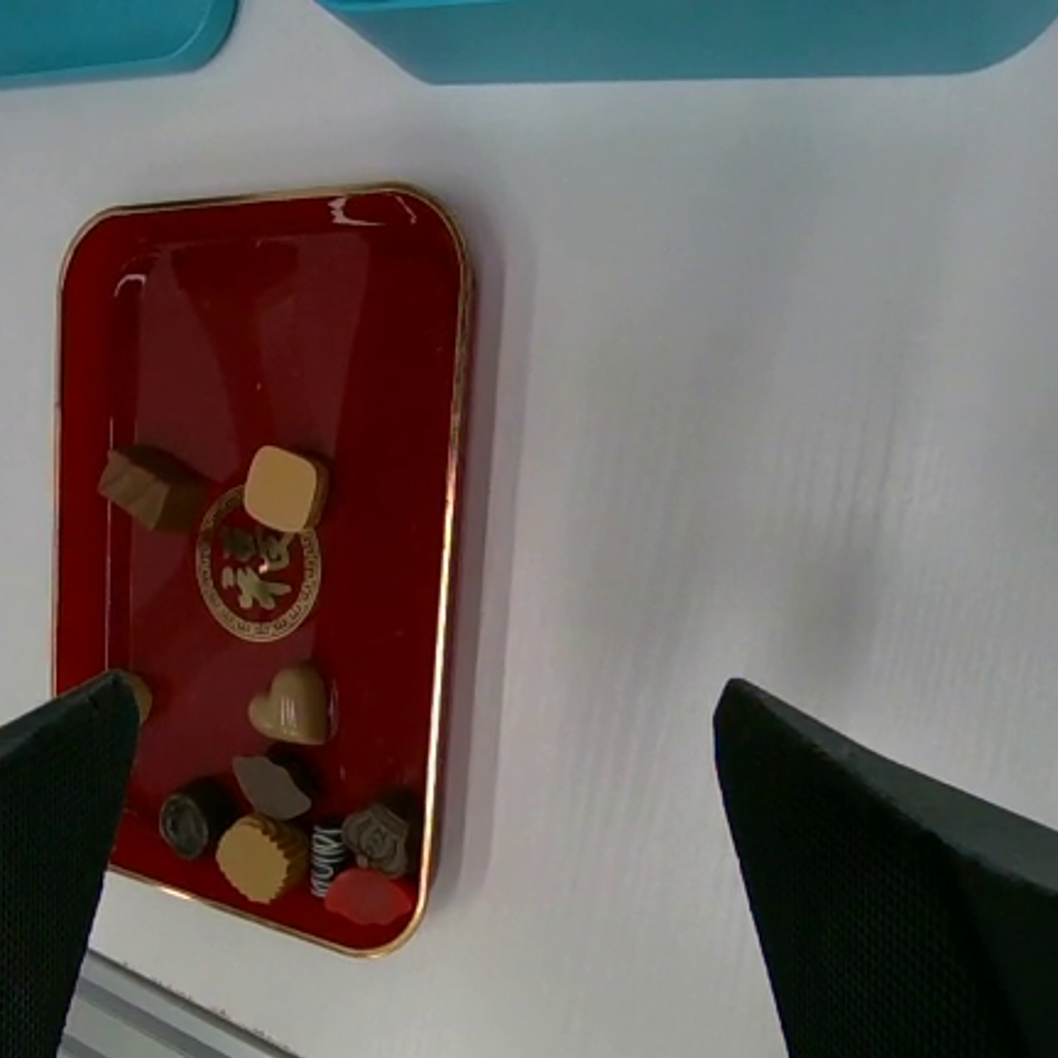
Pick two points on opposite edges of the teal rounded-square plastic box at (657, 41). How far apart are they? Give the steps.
Actual size ≈ 16.3 cm
Opposite edges: (371, 41), (1032, 41)
Size in pixels = 1032 - 371 = 661 px
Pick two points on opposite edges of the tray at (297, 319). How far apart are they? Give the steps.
Actual size ≈ 23.8 cm
Opposite edges: (253, 920), (268, 197)
Size in pixels = sqrt((268 - 253)^2 + (920 - 197)^2) = 723 px
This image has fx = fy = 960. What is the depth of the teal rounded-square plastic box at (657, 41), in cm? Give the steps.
Distance = focal length * actual size / size in pixels = 960 * 16.3 / 661 = 23.7 cm
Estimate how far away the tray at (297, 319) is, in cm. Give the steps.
Distance = focal length * actual size / size in pixels = 960 * 23.8 / 723 = 31.6 cm
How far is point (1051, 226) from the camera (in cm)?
21.9
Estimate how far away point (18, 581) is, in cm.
40.1
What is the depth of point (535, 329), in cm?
28.2
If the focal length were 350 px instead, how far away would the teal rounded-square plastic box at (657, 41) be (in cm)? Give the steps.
Distance = focal length * actual size / size in pixels = 350 * 16.3 / 661 = 8.6 cm
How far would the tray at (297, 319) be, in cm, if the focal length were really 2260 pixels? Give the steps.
Distance = focal length * actual size / size in pixels = 2260 * 23.8 / 723 = 74.4 cm
